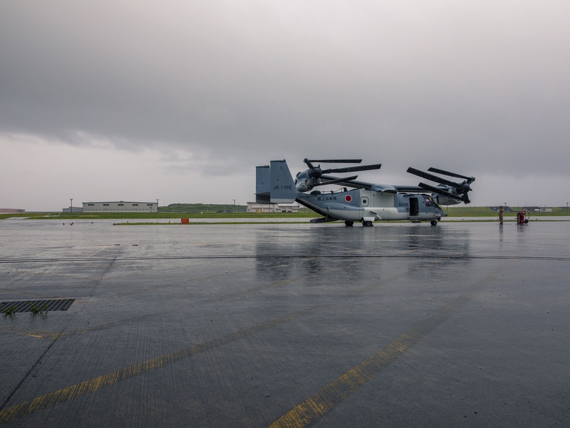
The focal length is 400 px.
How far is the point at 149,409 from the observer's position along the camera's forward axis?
9.88ft

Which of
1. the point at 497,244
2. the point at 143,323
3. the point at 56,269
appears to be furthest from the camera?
the point at 497,244

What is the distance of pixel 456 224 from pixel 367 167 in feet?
51.8

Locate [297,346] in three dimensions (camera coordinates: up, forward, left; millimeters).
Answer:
(-1454, 4330, -142)

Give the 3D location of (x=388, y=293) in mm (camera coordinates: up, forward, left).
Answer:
(-1441, 7139, -1873)

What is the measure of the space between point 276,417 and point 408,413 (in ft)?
3.19

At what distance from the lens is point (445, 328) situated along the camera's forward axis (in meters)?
4.91

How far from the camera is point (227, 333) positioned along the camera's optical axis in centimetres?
483

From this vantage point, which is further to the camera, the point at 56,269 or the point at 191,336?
the point at 56,269

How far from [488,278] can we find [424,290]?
86.5 inches

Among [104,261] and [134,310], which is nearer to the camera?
[134,310]

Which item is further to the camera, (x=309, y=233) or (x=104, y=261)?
(x=309, y=233)

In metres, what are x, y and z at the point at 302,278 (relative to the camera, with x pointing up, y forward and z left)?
(-1.43, 8.83, -0.40)

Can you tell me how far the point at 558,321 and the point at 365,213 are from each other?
2906 cm

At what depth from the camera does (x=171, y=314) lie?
5796 millimetres

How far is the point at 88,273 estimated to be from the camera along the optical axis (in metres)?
9.64

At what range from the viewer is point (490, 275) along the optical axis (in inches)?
351

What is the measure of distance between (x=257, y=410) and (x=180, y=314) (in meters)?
3.07

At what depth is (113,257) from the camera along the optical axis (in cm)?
1296

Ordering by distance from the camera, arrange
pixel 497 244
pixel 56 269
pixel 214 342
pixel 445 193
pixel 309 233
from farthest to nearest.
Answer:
pixel 445 193 > pixel 309 233 > pixel 497 244 > pixel 56 269 > pixel 214 342

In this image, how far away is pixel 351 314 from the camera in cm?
567

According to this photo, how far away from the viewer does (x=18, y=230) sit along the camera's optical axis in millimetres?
30258

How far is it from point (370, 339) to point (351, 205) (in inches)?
1166
